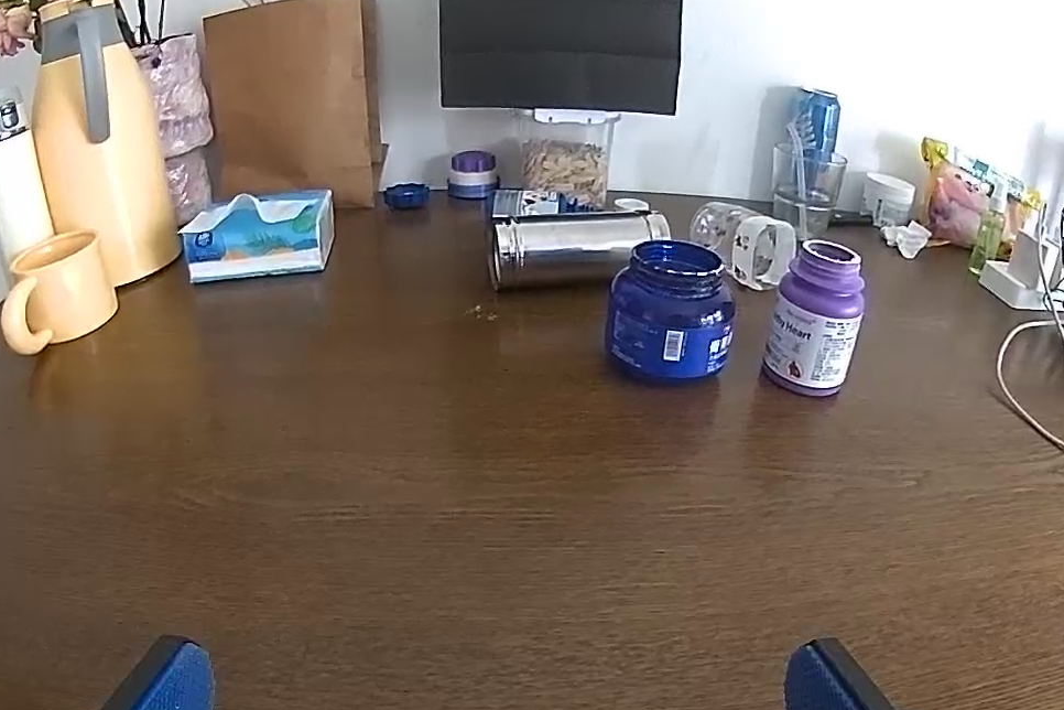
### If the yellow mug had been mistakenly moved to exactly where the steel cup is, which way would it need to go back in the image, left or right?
left

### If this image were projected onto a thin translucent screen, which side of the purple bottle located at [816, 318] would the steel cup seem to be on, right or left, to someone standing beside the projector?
left

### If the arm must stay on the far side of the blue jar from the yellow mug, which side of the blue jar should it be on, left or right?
right

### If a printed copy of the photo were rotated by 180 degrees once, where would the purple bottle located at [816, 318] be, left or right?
left

